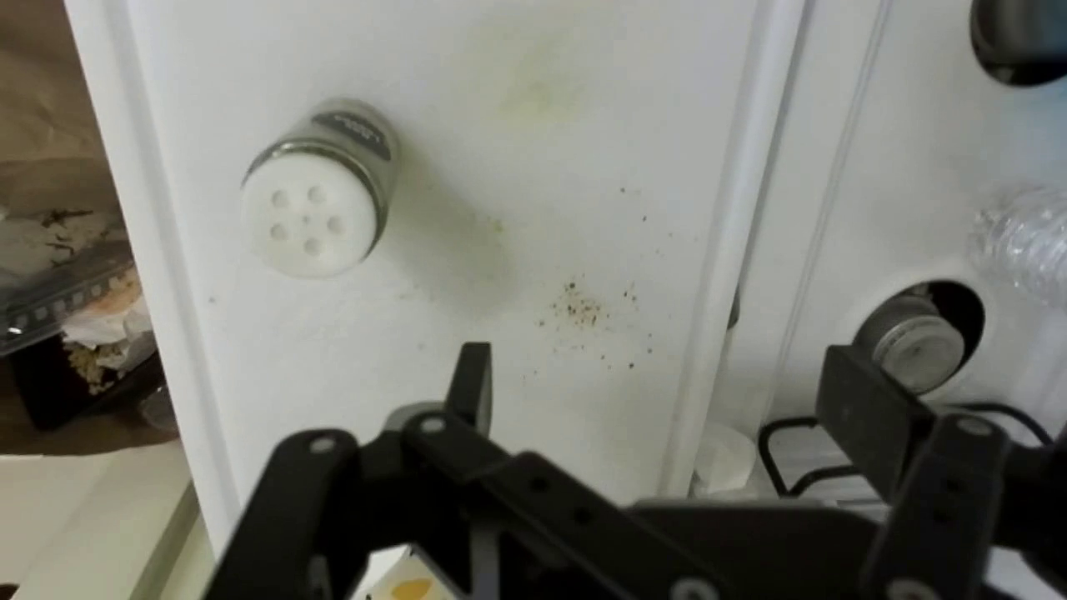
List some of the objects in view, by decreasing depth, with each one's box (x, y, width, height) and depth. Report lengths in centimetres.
1. clear plastic container: [0, 241, 134, 116]; 49.8 cm
2. clear plastic bottle: [970, 188, 97, 122]; 36.4 cm
3. brown paper bag: [0, 0, 117, 216]; 35.4 cm
4. metal lidded jar: [242, 98, 158, 180]; 17.8 cm

